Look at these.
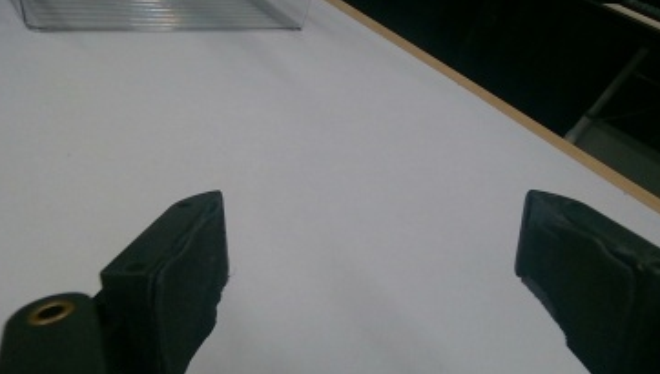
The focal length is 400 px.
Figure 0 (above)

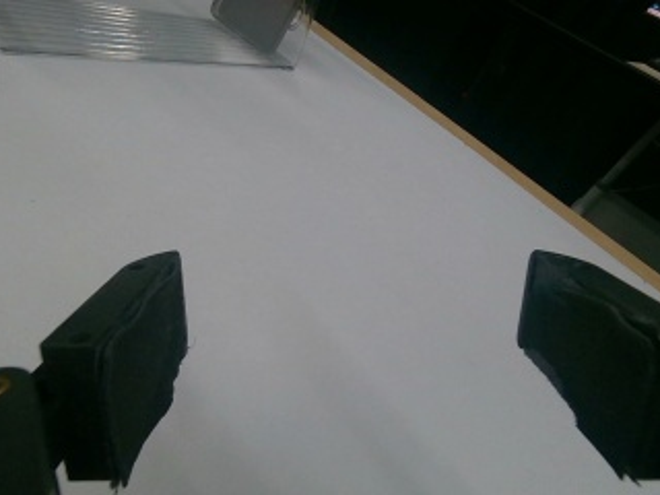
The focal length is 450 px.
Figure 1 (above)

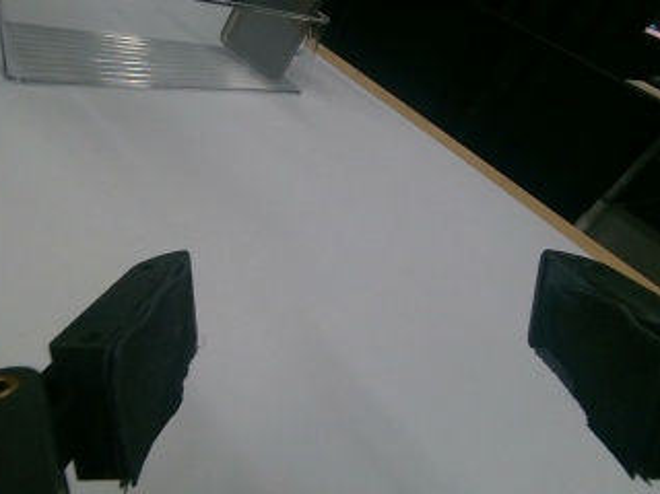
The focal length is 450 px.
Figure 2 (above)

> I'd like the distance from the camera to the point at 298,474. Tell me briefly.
Close to 6.4 inches.
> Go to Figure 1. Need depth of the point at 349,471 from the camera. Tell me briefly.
Somewhere near 6.4 inches.
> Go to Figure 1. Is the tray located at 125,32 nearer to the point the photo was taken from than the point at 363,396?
No
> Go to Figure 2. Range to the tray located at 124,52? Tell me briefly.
Depth: 14.3 inches.
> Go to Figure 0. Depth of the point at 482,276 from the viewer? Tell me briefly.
The camera is 8.8 inches from the point at 482,276.
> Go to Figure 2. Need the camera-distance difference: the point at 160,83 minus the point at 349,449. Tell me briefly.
6.7 inches behind.
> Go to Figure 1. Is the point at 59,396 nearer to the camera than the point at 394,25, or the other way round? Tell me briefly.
I'd say the point at 59,396.
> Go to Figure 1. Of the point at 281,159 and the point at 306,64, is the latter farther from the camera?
Yes
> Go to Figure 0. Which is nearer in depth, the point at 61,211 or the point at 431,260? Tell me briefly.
The point at 61,211, by the look of it.
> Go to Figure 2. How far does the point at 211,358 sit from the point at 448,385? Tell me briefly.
About 4.6 inches apart.
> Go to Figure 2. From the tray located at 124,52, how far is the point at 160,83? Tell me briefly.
Just about 1.9 inches.
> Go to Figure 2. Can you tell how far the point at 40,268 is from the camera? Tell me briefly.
7.4 inches, roughly.
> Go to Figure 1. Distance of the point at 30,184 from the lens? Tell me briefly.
Depth: 7.9 inches.
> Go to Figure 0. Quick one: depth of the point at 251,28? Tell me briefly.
Depth: 15.6 inches.
